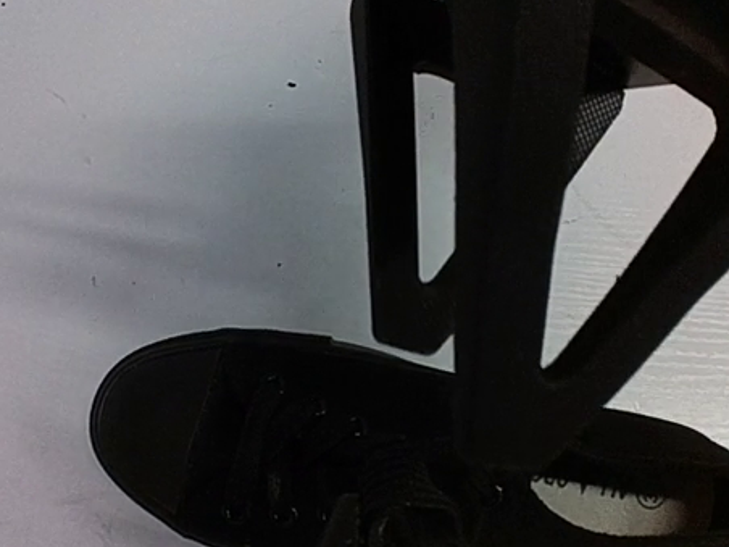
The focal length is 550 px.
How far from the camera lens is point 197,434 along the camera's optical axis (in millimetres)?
177

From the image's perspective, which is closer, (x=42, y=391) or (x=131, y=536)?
(x=131, y=536)

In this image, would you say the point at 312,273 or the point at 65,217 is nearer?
the point at 312,273

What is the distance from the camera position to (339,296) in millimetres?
245

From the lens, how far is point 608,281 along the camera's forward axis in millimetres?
236

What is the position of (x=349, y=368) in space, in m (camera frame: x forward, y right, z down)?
(0.197, -0.006, 0.035)

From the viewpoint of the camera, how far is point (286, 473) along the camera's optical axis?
170 millimetres

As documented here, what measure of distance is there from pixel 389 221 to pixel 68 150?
0.260m

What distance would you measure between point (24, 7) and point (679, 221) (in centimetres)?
50.6

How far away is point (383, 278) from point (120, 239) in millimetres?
193

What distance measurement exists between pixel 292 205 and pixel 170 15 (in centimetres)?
19.2

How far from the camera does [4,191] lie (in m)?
0.288

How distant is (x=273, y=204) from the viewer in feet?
0.877

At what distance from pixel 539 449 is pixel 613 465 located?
0.107 meters

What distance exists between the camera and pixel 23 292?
25.8 centimetres

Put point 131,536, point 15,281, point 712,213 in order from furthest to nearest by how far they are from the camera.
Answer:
1. point 15,281
2. point 131,536
3. point 712,213

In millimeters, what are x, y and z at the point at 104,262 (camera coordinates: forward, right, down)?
(262, -134, -4)

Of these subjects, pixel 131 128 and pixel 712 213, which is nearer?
pixel 712 213

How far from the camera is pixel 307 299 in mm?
245

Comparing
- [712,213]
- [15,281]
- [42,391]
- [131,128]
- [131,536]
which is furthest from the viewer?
[131,128]

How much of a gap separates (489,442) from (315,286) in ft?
0.583

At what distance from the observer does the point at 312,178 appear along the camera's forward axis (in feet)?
0.891

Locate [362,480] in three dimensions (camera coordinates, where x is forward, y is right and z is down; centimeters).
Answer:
(16.4, -0.1, 6.4)
